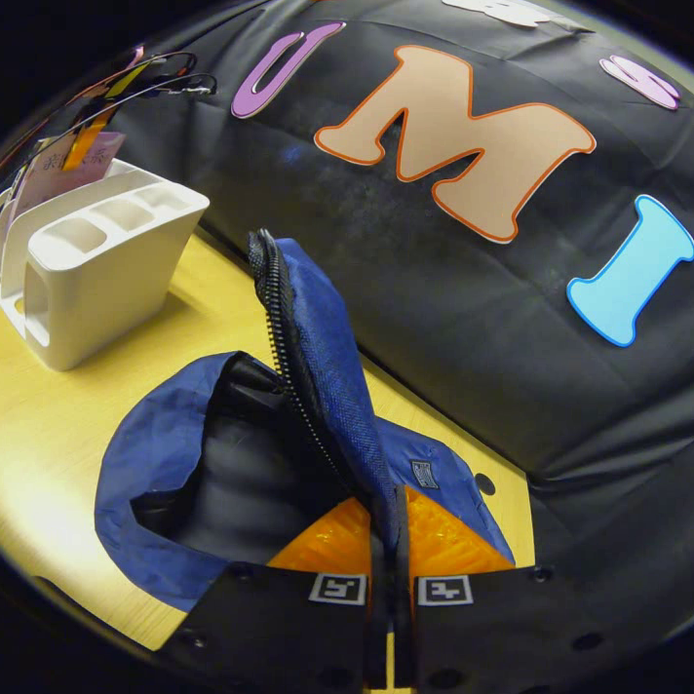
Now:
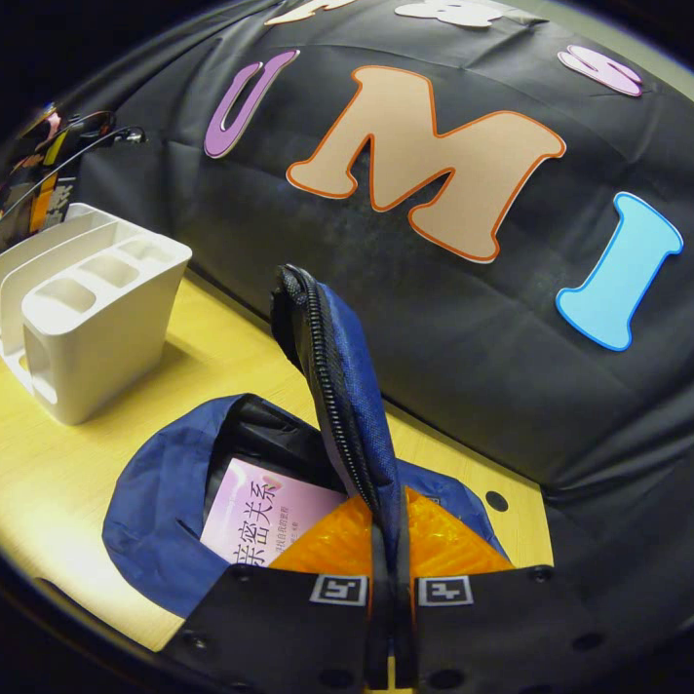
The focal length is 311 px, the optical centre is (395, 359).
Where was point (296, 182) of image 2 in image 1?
[323, 145]
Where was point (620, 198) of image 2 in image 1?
[641, 200]
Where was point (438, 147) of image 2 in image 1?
[470, 128]
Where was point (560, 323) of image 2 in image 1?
[569, 311]
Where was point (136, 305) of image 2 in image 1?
[143, 251]
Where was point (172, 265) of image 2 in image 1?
[186, 213]
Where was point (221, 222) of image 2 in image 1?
[240, 178]
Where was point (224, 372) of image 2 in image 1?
[222, 327]
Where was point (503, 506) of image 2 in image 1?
[491, 490]
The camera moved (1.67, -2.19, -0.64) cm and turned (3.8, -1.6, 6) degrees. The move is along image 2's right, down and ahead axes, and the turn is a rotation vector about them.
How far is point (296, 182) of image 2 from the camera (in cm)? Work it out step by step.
Same point in image 1: (323, 145)
Lens distortion: too large to triangulate
Depth by eye ≈ 41.9 cm
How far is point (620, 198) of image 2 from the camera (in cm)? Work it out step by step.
Same point in image 1: (641, 200)
Lens distortion: too large to triangulate
Depth by eye ≈ 34.7 cm
